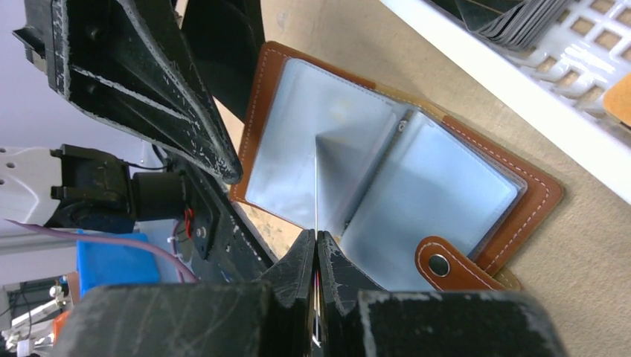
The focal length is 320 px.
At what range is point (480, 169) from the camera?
134 millimetres

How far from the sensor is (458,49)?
107 millimetres

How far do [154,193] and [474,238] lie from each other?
370 mm

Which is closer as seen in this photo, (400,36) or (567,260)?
(567,260)

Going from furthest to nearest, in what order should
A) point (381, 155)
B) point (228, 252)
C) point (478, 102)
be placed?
1. point (228, 252)
2. point (381, 155)
3. point (478, 102)

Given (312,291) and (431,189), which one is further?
(431,189)

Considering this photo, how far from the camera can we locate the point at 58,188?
0.311 m

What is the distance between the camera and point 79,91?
13.7cm

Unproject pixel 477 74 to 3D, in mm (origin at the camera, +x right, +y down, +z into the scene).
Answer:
(50, -34, 102)

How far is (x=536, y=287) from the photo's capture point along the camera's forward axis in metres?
0.128

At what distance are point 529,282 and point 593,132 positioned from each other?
0.073 m

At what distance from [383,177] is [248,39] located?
0.097 m

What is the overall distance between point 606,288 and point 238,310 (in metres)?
0.136

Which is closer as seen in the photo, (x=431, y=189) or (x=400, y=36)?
(x=431, y=189)

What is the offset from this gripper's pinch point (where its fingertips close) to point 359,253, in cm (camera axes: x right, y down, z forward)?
(2.4, 1.5, 3.9)

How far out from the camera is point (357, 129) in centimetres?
16.3

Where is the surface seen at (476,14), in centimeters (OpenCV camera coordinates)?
(5.3, -5.7, 10.8)

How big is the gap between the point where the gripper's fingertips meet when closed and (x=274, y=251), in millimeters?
145

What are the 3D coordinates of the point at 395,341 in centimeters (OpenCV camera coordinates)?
(0.7, 1.5, 3.0)

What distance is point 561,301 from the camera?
0.398 ft

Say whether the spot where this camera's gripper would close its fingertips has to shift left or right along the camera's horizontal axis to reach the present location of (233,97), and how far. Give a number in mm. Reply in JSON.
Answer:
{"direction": "left", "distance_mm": 48}

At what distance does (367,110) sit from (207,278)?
0.320 m

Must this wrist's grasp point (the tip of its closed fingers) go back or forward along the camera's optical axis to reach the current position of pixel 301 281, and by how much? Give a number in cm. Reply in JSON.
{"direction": "back", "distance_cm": 6.4}

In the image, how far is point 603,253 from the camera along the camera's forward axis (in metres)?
0.112

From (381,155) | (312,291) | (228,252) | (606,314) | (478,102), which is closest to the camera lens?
(312,291)

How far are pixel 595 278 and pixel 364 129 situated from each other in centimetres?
10.9

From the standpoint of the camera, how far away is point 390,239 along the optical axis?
0.171m
